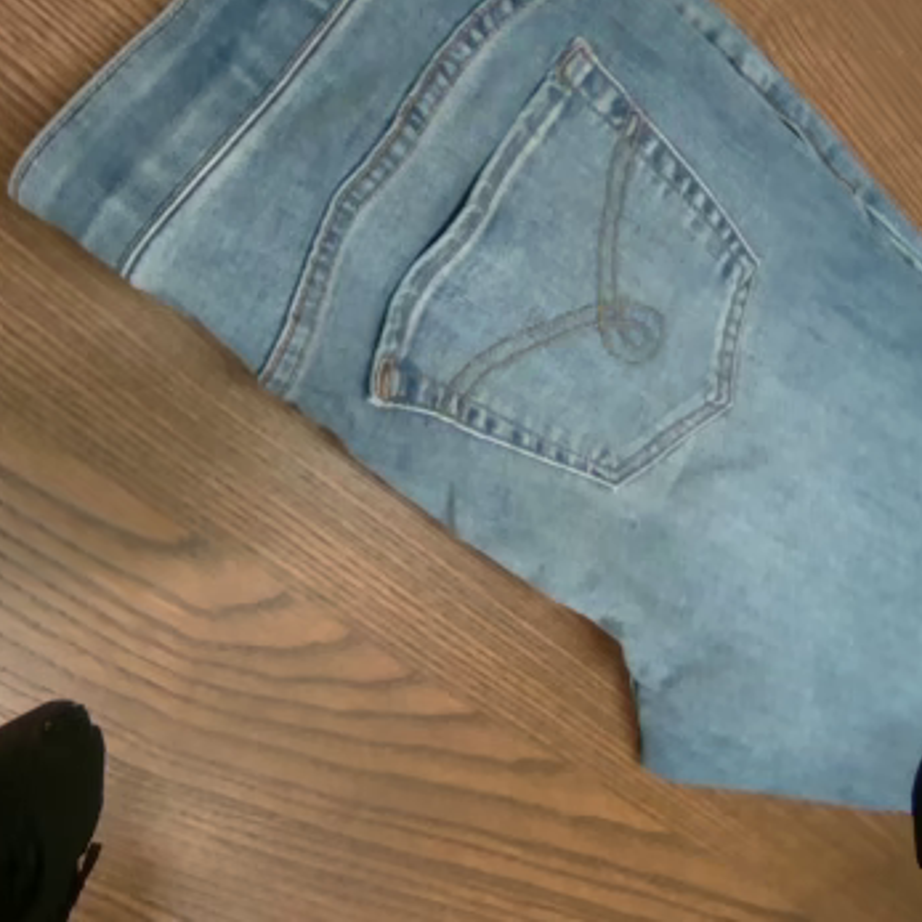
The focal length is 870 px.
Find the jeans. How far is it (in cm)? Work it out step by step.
Location: (729, 498)
Edge pixels: (570, 606), (910, 226)
Size in pixels = √((910 − 570)² + (606 − 226)²) = 510 px
Physical size ≈ 22.6 cm
Depth = focal length × physical size ÷ size in pixels = 870 × 22.6 ÷ 510 = 38.6 cm
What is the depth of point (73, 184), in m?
0.270
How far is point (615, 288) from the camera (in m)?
0.338
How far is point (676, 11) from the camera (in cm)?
33.5
